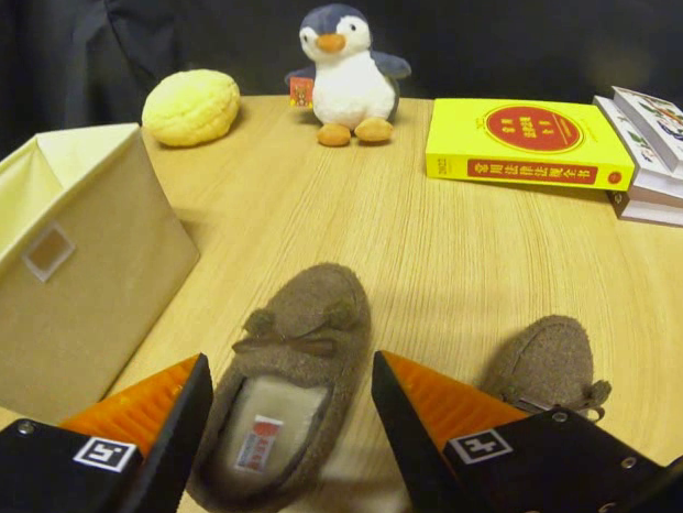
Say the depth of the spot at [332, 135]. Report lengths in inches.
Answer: Looking through the camera, the spot at [332, 135] is about 18.9 inches away.
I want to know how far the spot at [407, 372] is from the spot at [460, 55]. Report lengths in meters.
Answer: The spot at [407, 372] and the spot at [460, 55] sit about 0.660 meters from each other.
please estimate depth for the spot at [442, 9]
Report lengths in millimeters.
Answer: The camera sees the spot at [442, 9] at a depth of 483 millimeters.
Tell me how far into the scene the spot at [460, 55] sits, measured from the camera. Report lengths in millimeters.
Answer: The estimated depth of the spot at [460, 55] from the camera is 550 millimeters.
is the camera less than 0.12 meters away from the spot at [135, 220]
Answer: Nope.
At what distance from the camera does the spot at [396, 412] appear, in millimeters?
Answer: The camera sees the spot at [396, 412] at a depth of 117 millimeters.
